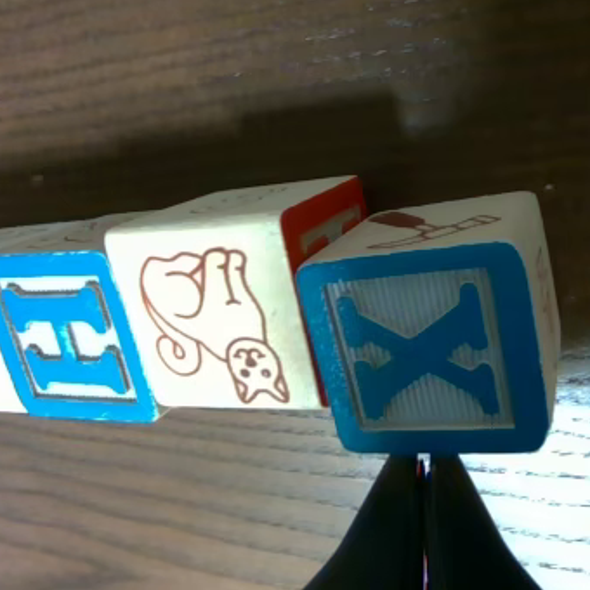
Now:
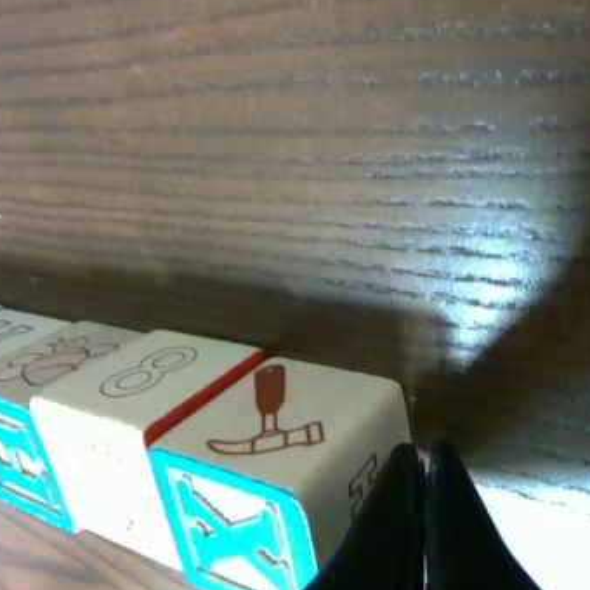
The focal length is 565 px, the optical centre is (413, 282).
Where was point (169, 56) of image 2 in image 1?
out of view
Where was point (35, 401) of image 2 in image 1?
[111, 236]
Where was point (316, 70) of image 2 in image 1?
out of view
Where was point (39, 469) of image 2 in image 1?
[104, 345]
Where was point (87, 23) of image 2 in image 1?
out of view
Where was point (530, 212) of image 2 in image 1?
out of view
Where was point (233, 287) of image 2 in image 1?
[320, 111]
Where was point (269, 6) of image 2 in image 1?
out of view
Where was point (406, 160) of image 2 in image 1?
out of view
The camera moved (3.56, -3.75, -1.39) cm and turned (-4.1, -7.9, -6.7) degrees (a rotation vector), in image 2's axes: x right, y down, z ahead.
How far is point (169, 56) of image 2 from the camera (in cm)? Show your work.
In image 1: out of view, so can't triangulate
Depth ≈ 9.5 cm
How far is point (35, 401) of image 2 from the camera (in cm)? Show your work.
In image 1: (111, 236)
Lens distortion: small
With the camera's turn undone = (111, 236) rotated by (4.1, 7.9, 6.7) degrees = (211, 170)
Disparity in y = 170 - 401 = -231 px
Pixels from centre = 170 - 282 = -112 px
Depth = (focal length * move down - pixels from centre * move ahead) / disparity = (565 * (-3.75) - (-112) * (-1.39)) / (-231) = (-2118.75 - 155.68) / (-231) = -2274.43 / (-231) = 9.8 cm
